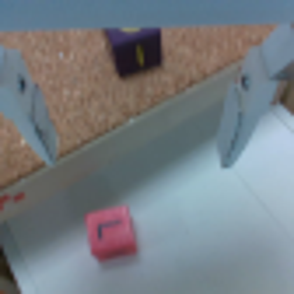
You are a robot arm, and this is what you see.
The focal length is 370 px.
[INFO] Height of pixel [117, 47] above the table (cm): 3.0
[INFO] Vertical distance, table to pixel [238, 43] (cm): 0.0
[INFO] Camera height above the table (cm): 21.5
